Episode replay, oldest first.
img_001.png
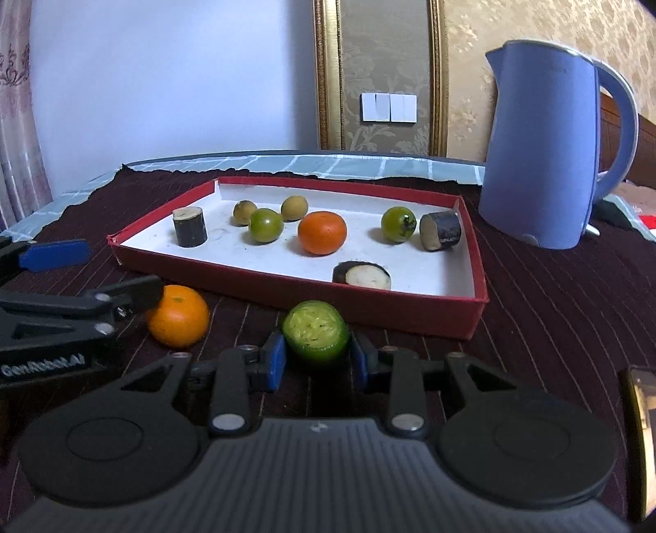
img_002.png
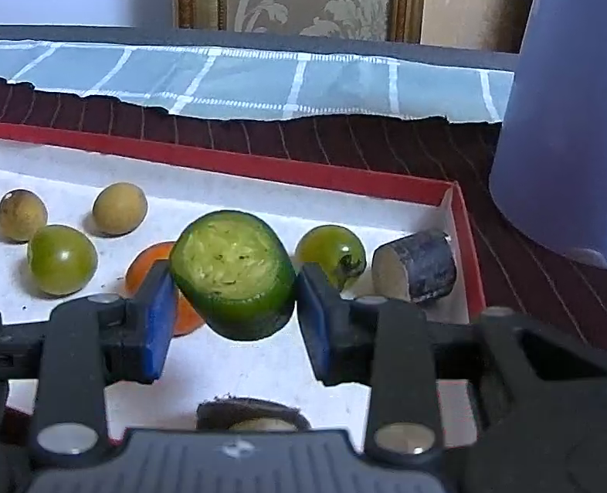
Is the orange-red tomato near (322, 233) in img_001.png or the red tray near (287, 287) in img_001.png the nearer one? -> The red tray.
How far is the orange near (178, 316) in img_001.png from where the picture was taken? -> Around 17.3 centimetres.
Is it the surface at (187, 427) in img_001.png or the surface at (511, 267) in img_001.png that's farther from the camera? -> The surface at (511, 267) in img_001.png.
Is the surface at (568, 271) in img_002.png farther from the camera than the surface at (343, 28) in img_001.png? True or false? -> False.
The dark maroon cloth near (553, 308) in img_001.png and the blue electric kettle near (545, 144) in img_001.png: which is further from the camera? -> The blue electric kettle.
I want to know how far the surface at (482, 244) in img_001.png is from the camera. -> Around 28.3 centimetres.
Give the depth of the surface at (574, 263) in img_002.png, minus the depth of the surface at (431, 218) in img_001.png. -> 5.5 centimetres.
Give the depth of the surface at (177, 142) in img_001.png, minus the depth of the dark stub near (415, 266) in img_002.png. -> 70.6 centimetres.
